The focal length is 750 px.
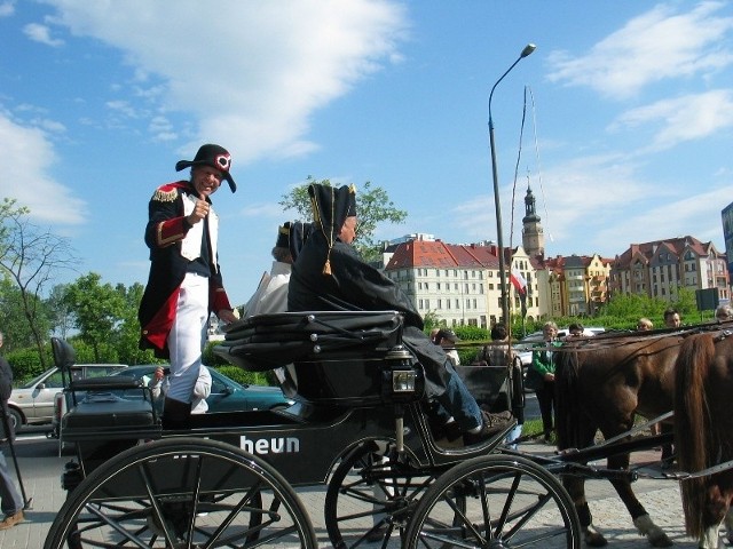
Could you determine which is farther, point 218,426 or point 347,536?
point 347,536

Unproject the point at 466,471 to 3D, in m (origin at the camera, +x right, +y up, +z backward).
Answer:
(0.49, -0.97, -3.67)

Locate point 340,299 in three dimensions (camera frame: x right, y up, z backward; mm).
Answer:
(-136, -130, -3965)

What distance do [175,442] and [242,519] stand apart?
3.37 meters

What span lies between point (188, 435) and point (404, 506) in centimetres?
126

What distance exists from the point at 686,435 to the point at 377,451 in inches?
78.2

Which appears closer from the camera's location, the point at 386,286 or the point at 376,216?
the point at 386,286

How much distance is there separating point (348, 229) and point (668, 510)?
4.21 m

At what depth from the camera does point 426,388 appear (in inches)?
151

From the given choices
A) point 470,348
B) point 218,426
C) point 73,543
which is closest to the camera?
point 73,543

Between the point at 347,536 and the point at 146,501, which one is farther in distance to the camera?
the point at 347,536

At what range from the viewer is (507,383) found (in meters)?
4.64

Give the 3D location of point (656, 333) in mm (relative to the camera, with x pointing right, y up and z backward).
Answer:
(2127, -432, -5504)

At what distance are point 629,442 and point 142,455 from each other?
310 cm

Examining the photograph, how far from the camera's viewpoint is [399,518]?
409 cm

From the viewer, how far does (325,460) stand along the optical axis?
374cm

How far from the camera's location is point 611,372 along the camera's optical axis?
6.00 metres

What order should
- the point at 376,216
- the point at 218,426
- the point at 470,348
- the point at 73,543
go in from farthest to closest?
the point at 376,216
the point at 470,348
the point at 218,426
the point at 73,543

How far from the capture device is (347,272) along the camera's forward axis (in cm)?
387

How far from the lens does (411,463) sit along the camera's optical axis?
4070 mm

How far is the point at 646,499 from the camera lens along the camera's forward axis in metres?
6.88

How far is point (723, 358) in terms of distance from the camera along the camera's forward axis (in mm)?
4820

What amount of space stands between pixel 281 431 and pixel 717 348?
2975mm
